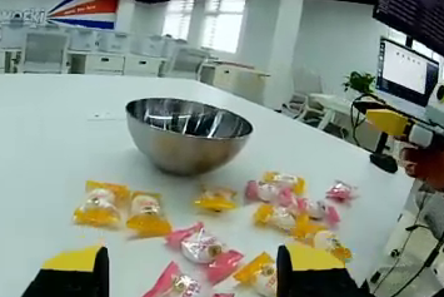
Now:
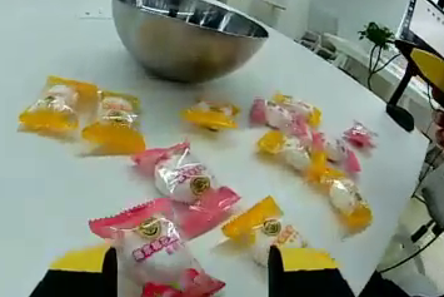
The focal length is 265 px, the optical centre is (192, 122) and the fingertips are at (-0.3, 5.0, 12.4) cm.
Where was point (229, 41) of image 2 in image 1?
[223, 144]
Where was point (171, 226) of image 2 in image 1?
[197, 277]
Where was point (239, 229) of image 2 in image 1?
[245, 275]
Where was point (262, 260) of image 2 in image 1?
[264, 290]
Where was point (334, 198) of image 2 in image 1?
[317, 246]
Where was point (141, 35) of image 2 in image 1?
[158, 147]
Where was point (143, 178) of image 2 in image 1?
[174, 251]
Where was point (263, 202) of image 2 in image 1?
[260, 256]
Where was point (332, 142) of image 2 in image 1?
[313, 204]
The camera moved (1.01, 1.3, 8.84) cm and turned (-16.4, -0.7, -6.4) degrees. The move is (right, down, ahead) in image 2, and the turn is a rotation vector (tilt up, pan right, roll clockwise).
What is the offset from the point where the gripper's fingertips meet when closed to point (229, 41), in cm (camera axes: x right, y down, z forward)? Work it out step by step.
Same point in image 1: (223, 144)
Lens distortion: too large to triangulate
Estimated depth ≈ 24.1 cm
Right of the camera ≈ 3.5 cm
Down from the camera ≈ -7.6 cm
From the fingertips = (right, down, depth) - fingertips = (3.5, -7.6, 24.1) - (-0.3, 5.0, 12.4) = (3.8, -12.6, 11.7) cm
Is that point where the fingertips would close? no
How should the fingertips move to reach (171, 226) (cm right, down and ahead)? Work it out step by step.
Same point in image 1: (197, 277)
Lens distortion: too large to triangulate
Estimated depth ≈ 13.7 cm
Right of the camera ≈ -1.2 cm
Down from the camera ≈ 5.7 cm
From the fingertips = (right, down, depth) - fingertips = (-1.2, 5.7, 13.7) - (-0.3, 5.0, 12.4) = (-0.9, 0.7, 1.3) cm
Is that point where the fingertips would close? maybe
